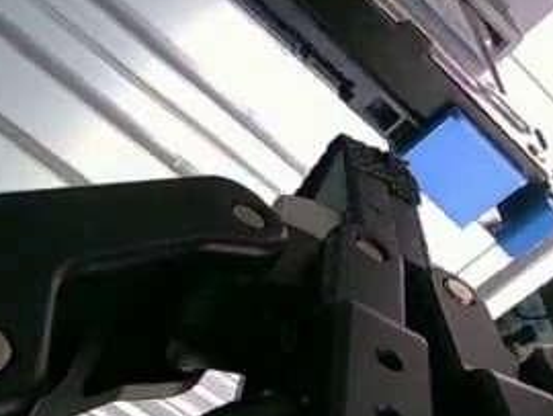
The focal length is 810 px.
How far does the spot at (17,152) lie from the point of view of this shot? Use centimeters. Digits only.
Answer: 37.9
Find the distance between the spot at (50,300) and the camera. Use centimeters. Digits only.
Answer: 8.4
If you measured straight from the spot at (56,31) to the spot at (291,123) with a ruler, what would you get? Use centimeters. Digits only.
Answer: 10.7
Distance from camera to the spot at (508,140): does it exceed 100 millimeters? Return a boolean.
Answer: true
